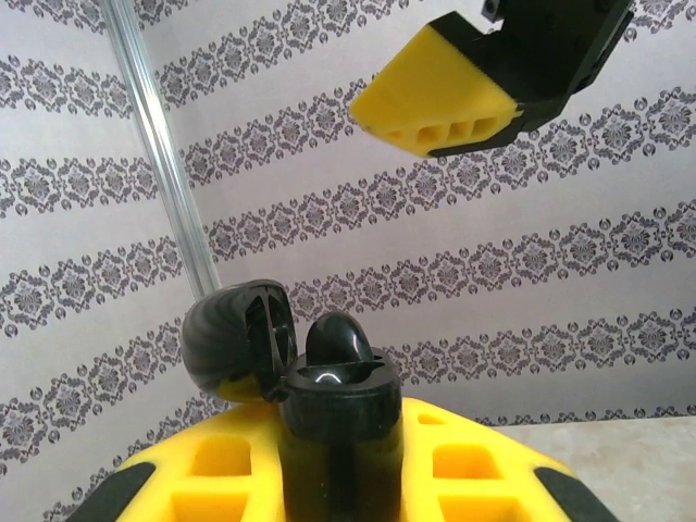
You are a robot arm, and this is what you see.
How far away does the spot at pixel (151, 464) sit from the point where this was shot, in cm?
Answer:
6.1 cm.
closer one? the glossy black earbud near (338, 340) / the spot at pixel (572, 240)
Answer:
The glossy black earbud near (338, 340).
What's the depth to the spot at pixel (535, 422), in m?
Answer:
0.630 m.
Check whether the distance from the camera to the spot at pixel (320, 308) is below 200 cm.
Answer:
Yes.
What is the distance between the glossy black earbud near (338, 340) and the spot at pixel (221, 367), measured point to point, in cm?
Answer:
2.6 cm.
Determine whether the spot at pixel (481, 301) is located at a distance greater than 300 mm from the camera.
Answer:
Yes.
